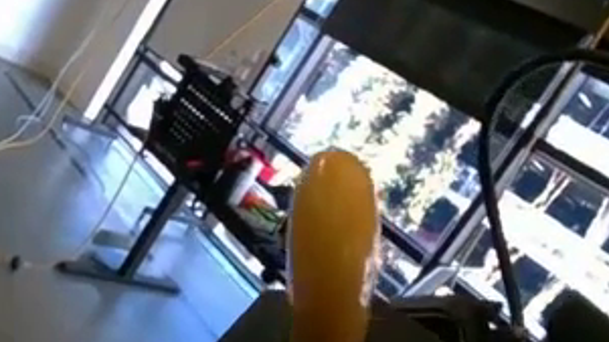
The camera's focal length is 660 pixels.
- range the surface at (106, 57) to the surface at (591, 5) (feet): 11
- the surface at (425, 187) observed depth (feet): 13
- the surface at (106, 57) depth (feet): 16
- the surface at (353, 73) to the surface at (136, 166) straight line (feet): 5
